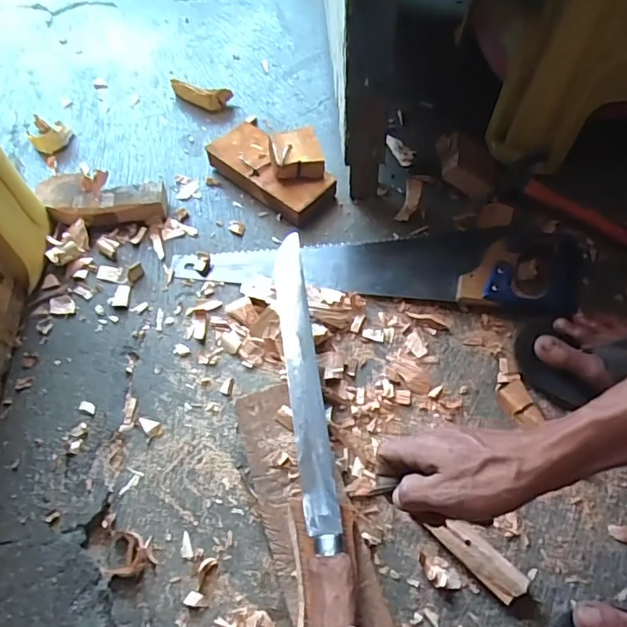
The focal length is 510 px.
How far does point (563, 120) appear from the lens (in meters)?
0.636

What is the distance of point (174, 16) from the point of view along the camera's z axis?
2.931 feet

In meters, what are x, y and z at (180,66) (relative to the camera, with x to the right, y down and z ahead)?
(-0.216, -0.400, 0.827)

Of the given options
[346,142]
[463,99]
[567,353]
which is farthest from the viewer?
[463,99]

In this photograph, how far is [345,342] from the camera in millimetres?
587

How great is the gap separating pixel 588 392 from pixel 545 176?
0.319 metres

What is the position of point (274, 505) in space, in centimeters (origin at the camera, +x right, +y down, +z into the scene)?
(-3.7, 18.0, 47.8)

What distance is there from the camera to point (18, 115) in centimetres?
78.7

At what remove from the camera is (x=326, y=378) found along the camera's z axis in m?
0.554

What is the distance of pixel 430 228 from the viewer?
660mm

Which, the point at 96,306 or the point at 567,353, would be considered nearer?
the point at 567,353

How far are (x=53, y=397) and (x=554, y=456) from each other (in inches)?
19.58

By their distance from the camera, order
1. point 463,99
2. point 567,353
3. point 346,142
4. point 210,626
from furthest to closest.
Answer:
point 463,99 → point 346,142 → point 567,353 → point 210,626

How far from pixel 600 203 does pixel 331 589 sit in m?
0.640

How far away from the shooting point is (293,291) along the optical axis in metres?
0.535

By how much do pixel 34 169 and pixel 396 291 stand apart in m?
0.545

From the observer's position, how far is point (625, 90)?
0.588m

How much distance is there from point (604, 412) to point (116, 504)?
0.441 meters

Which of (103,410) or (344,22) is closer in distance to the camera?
(344,22)

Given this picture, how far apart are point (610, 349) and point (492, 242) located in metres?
0.181

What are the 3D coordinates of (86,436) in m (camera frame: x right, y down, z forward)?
(-0.240, 0.130, 0.540)

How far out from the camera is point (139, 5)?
2.964 feet

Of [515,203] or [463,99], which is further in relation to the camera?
[463,99]
